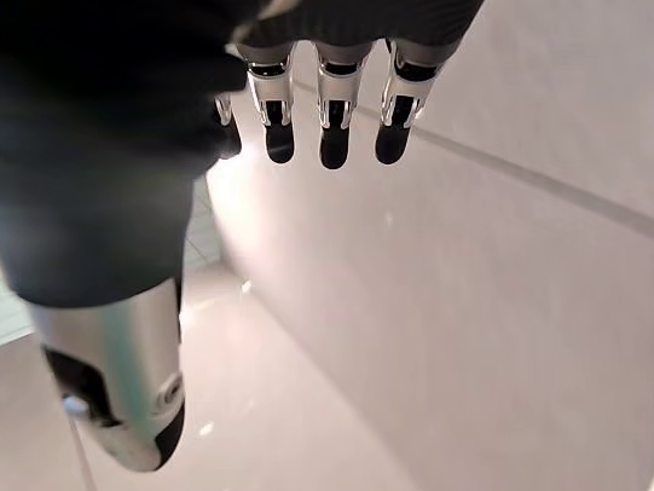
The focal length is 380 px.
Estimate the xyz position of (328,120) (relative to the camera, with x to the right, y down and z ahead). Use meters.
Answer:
(0.000, -0.059, 0.183)

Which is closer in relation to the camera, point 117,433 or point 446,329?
point 117,433

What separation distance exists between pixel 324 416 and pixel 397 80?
1.00m

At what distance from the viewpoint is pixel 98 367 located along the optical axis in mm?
60

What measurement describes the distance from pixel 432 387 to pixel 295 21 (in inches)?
32.14

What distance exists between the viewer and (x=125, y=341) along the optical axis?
2.38 inches

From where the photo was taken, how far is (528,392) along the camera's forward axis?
625 millimetres

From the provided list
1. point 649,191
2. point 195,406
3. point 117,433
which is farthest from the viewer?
point 195,406

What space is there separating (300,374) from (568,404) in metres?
0.68

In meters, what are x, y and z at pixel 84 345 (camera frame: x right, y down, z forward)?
(-0.038, 0.016, 0.058)

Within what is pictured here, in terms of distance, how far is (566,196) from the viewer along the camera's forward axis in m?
0.51

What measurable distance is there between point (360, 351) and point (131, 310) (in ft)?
3.03

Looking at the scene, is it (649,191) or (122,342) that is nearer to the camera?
(122,342)

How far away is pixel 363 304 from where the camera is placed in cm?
87.8

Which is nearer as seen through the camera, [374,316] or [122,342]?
[122,342]

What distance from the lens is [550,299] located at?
0.56 meters

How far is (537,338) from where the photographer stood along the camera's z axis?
591 millimetres

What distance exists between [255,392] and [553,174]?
2.896 feet

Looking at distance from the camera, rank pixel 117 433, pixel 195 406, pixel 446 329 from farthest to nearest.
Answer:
pixel 195 406 > pixel 446 329 > pixel 117 433

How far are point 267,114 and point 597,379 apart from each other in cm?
59.1

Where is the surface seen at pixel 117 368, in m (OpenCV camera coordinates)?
(-0.034, 0.020, 0.061)

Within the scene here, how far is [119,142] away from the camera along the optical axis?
4.6 cm

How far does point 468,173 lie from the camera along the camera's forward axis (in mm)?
601
